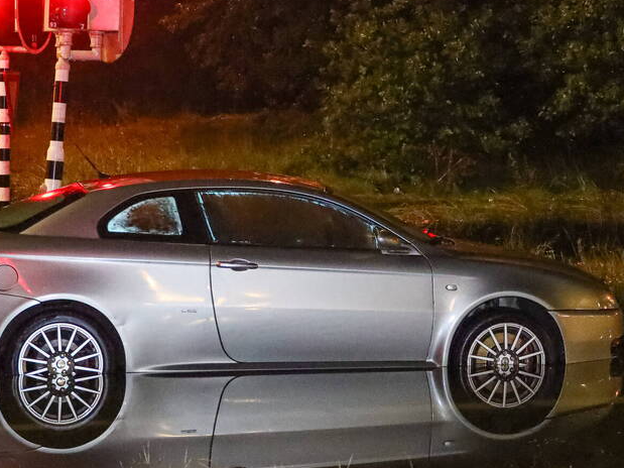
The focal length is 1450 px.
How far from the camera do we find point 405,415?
8209mm

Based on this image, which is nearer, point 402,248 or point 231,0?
point 402,248

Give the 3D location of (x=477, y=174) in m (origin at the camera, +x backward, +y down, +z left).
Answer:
(-26.31, -1.07, -3.00)

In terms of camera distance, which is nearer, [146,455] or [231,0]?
[146,455]

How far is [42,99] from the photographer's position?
133 ft

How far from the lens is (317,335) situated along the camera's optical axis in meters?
8.98

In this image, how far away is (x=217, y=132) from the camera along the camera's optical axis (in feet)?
102

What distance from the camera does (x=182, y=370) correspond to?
29.4 ft

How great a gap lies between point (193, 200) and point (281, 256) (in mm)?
688

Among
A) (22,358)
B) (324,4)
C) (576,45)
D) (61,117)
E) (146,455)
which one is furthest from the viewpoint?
(324,4)

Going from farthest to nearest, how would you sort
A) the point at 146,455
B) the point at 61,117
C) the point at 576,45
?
the point at 576,45 → the point at 61,117 → the point at 146,455

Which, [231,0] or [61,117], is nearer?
[61,117]

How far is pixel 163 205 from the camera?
29.8 ft

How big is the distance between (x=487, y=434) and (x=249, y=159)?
1902cm

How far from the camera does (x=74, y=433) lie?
7.82 meters

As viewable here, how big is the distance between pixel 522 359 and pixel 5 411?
126 inches

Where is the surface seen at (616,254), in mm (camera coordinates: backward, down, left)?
(-15158, 217, -3200)

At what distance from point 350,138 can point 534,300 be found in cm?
1612

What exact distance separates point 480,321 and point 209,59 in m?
22.3

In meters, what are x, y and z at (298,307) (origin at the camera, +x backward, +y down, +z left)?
(-8.90, 0.45, 0.08)

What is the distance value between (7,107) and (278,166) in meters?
7.92

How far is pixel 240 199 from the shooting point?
942 cm

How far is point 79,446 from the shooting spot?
7496mm
